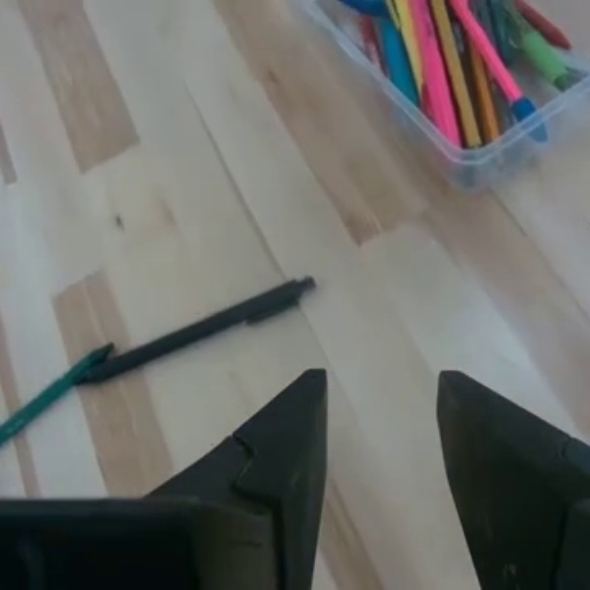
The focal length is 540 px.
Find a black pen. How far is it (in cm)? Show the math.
Location: (277, 300)
Edges: (81, 383), (315, 284)
Size in pixels = √((315 − 81)² + (383 − 284)²) = 254 px
Actual size ≈ 14.3 cm
Distance = focal length × actual size / size in pixels = 540 × 14.3 / 254 = 30.4 cm
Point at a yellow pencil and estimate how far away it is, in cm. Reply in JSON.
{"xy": [467, 120], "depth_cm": 28.7}
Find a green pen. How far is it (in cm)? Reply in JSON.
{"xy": [59, 387], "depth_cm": 30.0}
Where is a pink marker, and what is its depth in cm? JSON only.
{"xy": [438, 90], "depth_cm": 28.8}
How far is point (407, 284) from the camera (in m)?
0.284
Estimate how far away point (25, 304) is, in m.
0.329
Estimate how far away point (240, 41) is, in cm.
36.9
